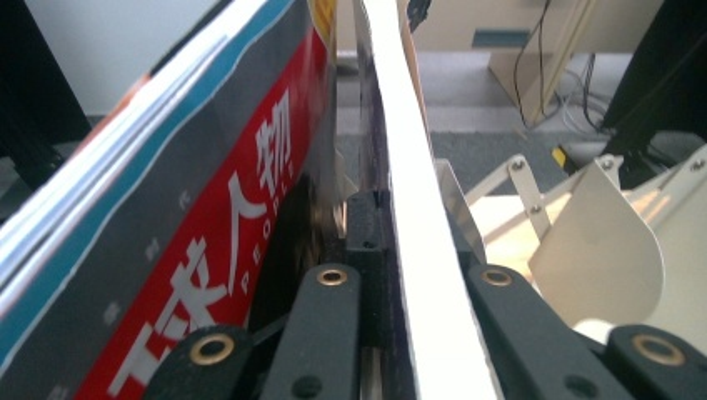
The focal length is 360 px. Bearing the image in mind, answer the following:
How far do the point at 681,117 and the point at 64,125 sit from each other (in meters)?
2.089

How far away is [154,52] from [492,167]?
1345mm

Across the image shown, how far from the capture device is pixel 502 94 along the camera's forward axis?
1.803 m

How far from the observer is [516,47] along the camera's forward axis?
1.392 m

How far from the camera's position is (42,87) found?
1.104 meters

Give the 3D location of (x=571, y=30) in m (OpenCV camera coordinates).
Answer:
(0.823, -0.644, 1.363)

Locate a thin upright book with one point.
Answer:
(409, 167)

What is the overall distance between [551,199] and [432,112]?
1464 millimetres

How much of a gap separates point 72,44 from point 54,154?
0.390 meters

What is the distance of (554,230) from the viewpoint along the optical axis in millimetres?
304

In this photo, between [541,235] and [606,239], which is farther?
[541,235]

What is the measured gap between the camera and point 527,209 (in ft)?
0.959

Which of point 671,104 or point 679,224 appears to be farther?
point 671,104

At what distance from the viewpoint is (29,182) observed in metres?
1.234

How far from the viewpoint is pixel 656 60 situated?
3.786 ft

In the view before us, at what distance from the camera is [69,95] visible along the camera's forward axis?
1.131 meters

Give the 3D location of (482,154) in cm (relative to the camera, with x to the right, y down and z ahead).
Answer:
(53.3, -19.1, 150.3)
